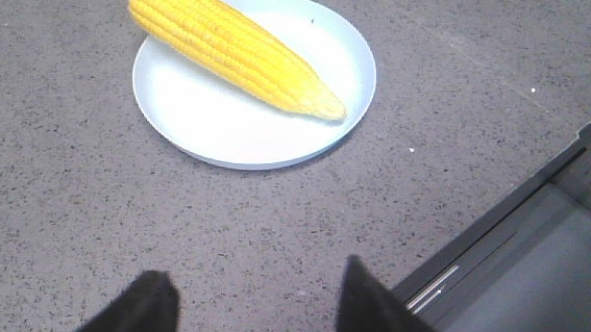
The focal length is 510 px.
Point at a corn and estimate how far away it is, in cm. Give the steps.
Position in the image: (202, 28)
Edge pixels: (223, 77), (256, 24)
Apparent span = sqrt((256 - 223)^2 + (77 - 24)^2) = 62 px
Actual span: about 4.4 cm
Depth = focal length * actual span / apparent span = 510 * 4.4 / 62 = 36.2 cm
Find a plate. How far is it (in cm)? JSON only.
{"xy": [207, 117], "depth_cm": 38.0}
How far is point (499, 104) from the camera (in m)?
0.390
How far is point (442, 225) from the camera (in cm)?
33.2
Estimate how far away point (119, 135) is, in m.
0.377
